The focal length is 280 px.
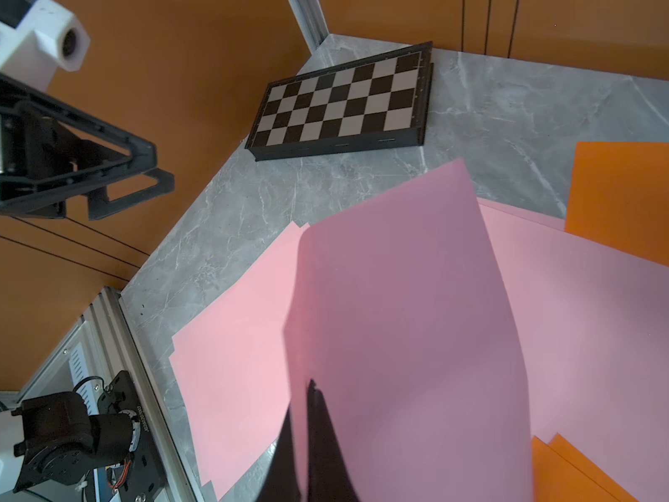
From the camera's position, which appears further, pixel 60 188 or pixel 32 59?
pixel 32 59

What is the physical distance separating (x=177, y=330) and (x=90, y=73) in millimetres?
414

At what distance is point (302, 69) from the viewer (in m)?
0.620

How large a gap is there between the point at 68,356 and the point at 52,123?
0.581m

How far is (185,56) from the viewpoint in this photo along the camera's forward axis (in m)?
0.490

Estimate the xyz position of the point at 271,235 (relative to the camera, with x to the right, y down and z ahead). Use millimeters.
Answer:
(-109, -25, 468)

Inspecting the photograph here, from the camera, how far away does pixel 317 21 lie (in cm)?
62.1

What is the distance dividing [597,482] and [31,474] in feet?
1.793

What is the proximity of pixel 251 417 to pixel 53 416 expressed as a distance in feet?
0.793

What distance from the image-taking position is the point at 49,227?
18.01 inches

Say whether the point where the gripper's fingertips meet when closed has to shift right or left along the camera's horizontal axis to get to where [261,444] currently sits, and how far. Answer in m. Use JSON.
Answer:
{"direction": "left", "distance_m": 0.084}

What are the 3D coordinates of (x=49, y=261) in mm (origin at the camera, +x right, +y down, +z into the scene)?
(-542, 19, 482)

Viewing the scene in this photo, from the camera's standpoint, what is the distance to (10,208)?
13.1 cm

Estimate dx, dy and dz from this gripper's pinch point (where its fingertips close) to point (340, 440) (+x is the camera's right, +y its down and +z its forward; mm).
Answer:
(11, 31, 34)

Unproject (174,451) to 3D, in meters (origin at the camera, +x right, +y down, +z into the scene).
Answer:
(-0.230, 0.266, 0.385)

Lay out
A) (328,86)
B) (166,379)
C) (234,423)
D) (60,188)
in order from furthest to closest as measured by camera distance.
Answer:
(328,86) → (166,379) → (234,423) → (60,188)

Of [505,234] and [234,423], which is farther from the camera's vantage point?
[234,423]

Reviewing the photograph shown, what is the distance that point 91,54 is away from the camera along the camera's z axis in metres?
0.398

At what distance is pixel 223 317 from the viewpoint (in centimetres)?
43.9

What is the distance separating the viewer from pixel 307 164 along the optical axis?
50.1cm

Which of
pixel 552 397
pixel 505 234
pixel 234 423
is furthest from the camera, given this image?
pixel 234 423

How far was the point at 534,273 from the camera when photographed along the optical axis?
32.3 cm

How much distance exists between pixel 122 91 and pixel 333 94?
365mm

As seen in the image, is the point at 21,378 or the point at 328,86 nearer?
the point at 328,86

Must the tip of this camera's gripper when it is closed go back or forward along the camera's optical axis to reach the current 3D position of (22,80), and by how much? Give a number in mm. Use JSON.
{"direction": "forward", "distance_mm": 71}

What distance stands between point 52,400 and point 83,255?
0.292 meters

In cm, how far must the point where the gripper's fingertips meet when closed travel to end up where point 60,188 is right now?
17.3
